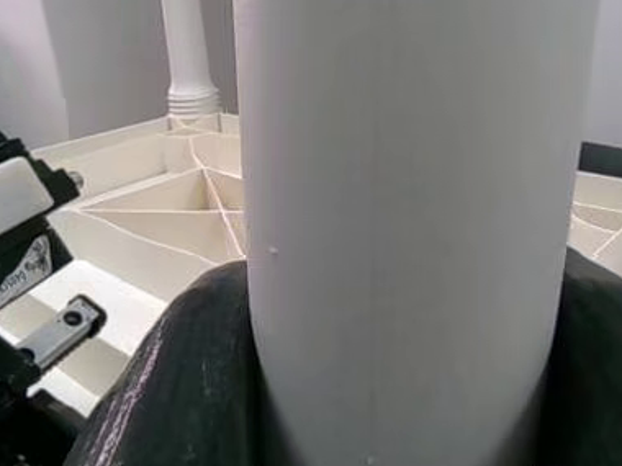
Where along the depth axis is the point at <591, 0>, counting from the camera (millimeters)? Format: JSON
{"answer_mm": 62}
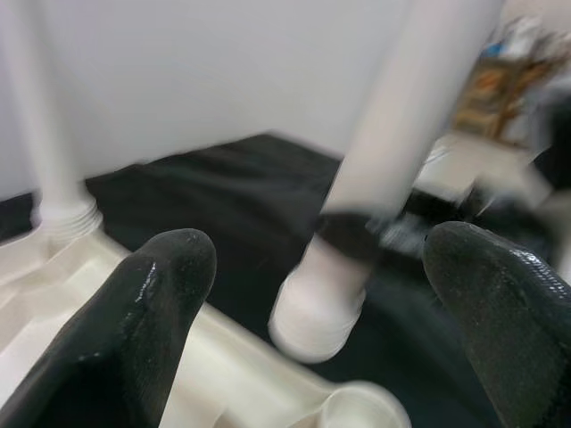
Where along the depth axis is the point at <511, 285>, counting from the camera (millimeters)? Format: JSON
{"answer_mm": 69}
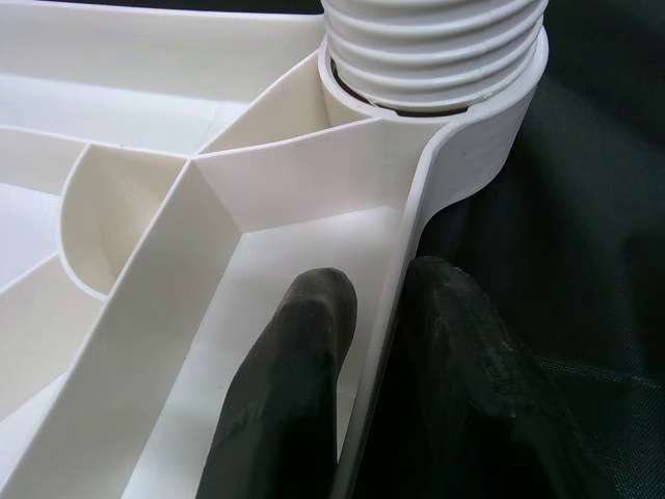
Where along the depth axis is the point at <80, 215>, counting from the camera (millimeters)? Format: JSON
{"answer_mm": 126}
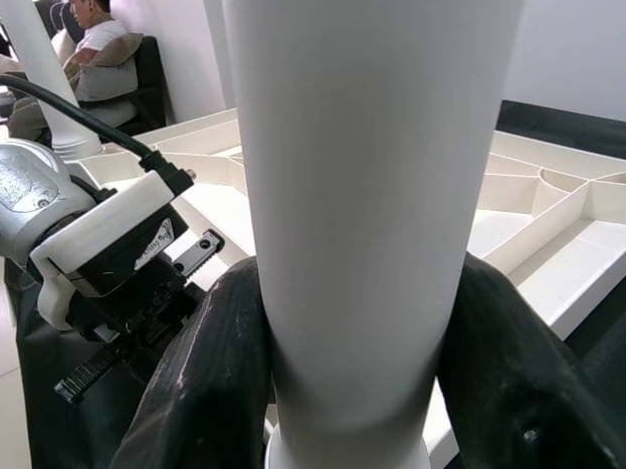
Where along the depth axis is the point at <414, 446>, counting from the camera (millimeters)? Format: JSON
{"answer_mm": 81}
